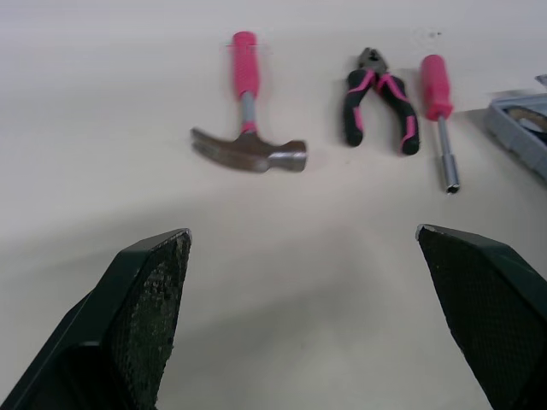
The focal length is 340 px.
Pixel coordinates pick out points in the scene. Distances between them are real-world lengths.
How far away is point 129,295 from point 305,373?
0.294 ft

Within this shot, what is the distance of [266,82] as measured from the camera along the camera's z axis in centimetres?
26.4

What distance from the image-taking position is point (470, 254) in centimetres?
7.8

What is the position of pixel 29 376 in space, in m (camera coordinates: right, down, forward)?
(-0.040, 0.028, 0.054)

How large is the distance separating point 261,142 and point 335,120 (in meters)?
0.069

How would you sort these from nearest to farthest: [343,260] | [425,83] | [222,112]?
1. [343,260]
2. [222,112]
3. [425,83]

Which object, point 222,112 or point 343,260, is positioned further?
point 222,112

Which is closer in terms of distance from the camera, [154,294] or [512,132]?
[154,294]

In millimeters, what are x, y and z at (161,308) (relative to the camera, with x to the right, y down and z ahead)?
(-27, 25, 77)

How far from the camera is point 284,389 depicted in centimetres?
12.0

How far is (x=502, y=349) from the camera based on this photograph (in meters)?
0.067

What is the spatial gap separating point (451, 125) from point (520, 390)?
24.1 cm

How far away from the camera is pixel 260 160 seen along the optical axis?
0.202 metres

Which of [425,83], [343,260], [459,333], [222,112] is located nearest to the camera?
[459,333]

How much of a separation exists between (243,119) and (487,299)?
0.610 ft

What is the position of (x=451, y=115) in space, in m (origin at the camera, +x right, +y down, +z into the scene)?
(0.139, -0.069, 0.273)

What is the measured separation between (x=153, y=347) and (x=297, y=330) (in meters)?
0.078

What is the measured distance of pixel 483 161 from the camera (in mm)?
242

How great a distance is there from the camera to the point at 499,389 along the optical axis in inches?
2.68

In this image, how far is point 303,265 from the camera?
0.161 metres

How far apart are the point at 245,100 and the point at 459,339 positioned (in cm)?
19.9

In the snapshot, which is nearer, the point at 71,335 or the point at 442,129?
the point at 71,335

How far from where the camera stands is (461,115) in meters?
0.275
